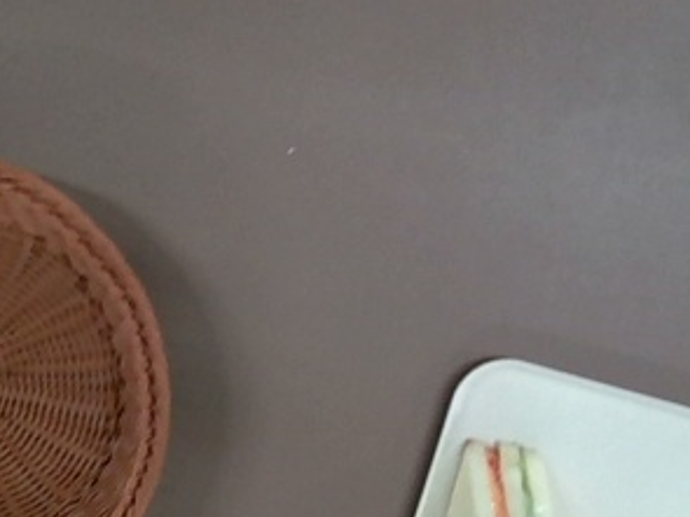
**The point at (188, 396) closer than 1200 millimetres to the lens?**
yes

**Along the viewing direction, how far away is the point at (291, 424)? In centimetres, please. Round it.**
57 centimetres

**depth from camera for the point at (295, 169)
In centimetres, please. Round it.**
56 centimetres

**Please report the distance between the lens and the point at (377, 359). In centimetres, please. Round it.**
57 centimetres

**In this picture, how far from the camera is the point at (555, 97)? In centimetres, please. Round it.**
56 centimetres

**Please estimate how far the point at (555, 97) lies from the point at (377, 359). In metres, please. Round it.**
0.19 metres

